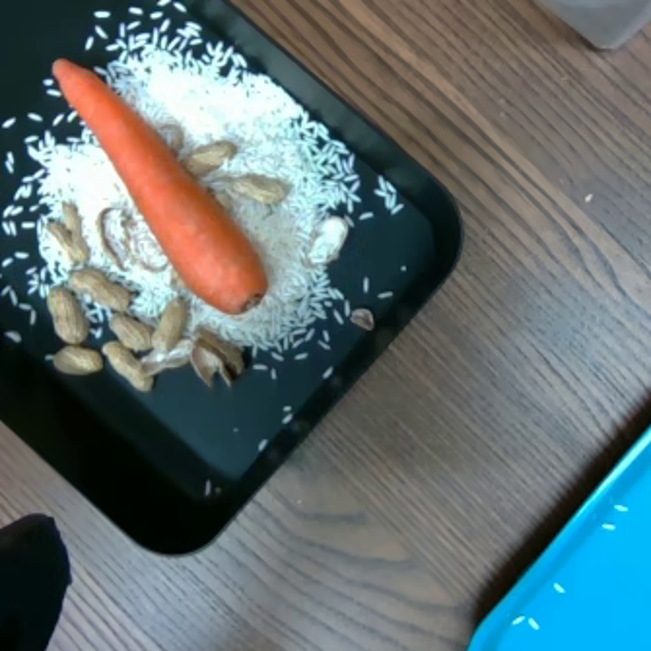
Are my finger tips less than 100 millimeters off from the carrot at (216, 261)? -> no
